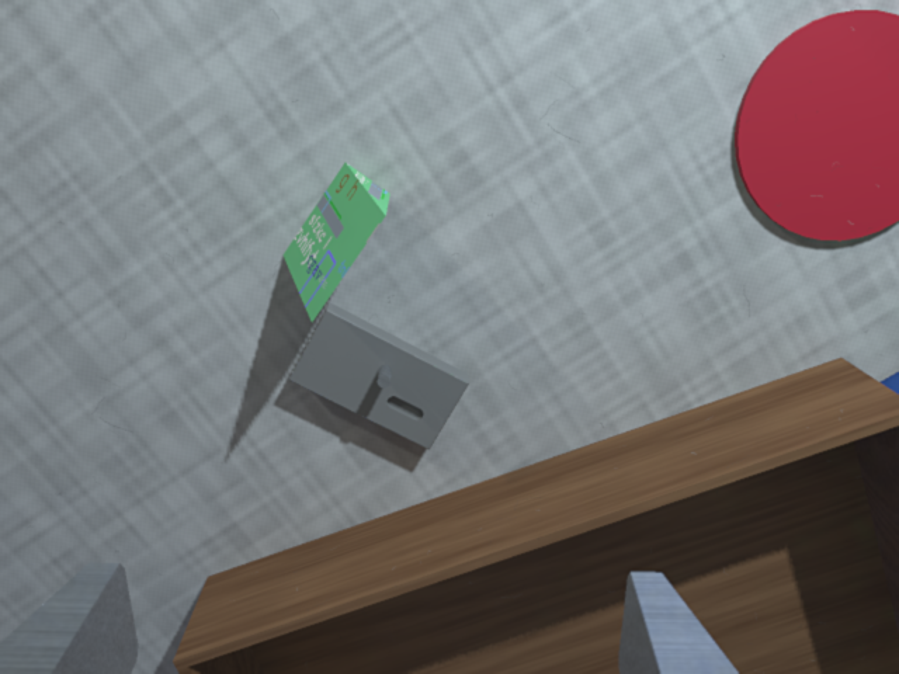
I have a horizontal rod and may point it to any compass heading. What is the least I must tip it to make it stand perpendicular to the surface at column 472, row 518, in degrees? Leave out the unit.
0
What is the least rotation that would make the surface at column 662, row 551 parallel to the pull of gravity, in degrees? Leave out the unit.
90
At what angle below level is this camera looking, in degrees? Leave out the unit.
73
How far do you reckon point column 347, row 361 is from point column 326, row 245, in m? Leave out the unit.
0.06
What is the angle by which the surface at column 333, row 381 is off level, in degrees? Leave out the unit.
0
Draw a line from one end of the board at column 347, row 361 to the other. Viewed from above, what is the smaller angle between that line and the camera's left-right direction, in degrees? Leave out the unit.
29
